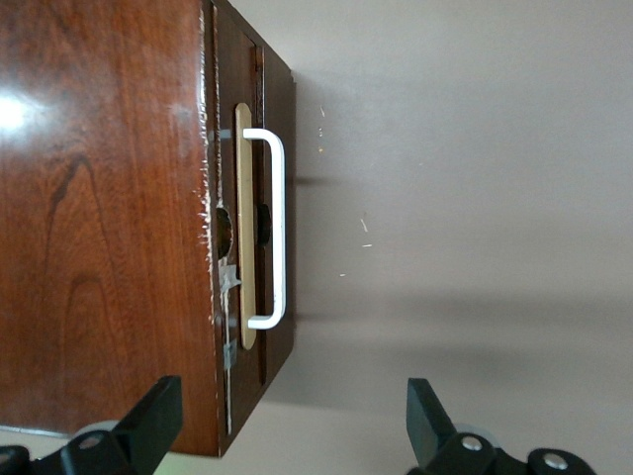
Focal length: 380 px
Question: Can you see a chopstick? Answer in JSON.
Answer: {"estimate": false}

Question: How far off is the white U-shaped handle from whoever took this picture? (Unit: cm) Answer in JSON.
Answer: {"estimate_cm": 31.0}

